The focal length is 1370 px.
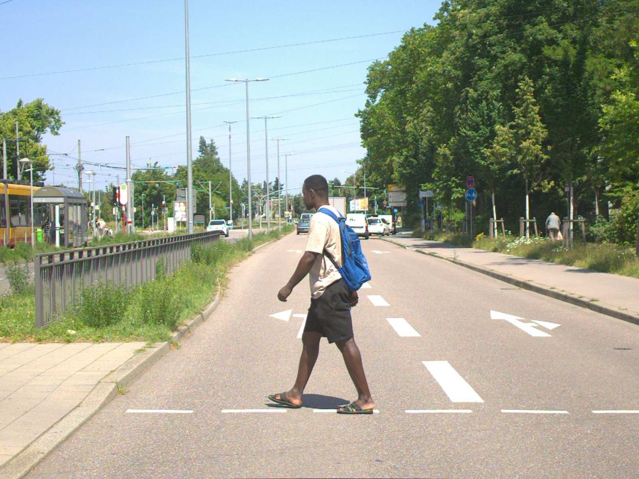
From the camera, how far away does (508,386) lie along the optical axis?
12.0m

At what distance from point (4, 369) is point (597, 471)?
6238 mm

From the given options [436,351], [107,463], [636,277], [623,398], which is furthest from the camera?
[636,277]

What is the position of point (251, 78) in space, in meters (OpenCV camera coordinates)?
(-3.56, -8.39, 71.78)

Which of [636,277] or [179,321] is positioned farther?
[636,277]

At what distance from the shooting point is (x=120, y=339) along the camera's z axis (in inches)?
594

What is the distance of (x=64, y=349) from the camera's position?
1434 cm

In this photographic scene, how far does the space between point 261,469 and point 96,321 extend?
8.26 m

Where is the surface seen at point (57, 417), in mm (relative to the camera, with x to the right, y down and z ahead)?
(-1891, 1275, 9897)

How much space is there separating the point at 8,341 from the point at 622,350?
6804mm

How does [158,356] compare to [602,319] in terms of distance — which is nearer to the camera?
[158,356]

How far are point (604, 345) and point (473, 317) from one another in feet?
14.9

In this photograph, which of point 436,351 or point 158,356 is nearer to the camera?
point 158,356

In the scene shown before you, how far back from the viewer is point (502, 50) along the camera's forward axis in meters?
60.6

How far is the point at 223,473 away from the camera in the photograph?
26.1 feet

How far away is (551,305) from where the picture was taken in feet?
75.6

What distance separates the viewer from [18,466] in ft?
26.3

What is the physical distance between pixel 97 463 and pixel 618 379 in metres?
5.88

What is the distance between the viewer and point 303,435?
9.34m

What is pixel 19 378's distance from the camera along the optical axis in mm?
11740

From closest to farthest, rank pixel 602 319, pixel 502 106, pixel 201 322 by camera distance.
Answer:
1. pixel 201 322
2. pixel 602 319
3. pixel 502 106

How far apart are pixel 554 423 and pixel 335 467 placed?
2319mm

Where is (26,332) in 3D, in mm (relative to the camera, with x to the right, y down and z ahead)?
(-3334, 1051, 15612)
